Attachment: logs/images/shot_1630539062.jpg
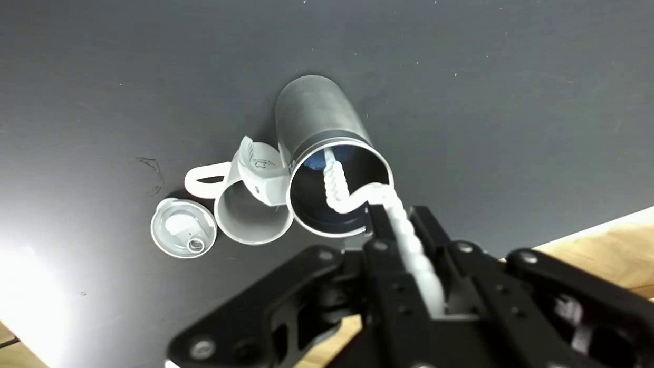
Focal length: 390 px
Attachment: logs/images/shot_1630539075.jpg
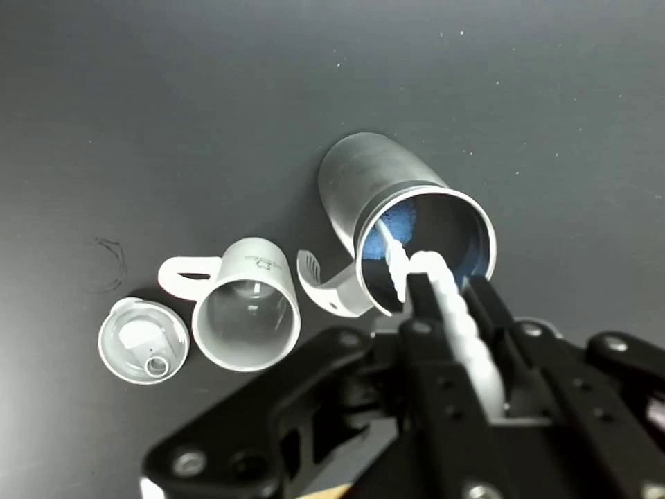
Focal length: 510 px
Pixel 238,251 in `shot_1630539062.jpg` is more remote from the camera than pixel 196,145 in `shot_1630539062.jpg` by 0.08m.
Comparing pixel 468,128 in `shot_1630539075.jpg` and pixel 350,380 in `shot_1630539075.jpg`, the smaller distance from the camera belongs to pixel 350,380 in `shot_1630539075.jpg`.
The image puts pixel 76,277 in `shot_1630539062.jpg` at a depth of 0.57m.
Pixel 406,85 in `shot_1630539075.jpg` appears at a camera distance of 0.49m.
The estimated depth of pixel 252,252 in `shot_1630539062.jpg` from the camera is 0.59m.
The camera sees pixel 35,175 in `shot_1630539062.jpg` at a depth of 0.50m.
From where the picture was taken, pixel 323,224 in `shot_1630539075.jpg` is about 0.53m away.
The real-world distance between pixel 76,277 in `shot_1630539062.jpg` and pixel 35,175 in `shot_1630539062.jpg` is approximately 0.16m.
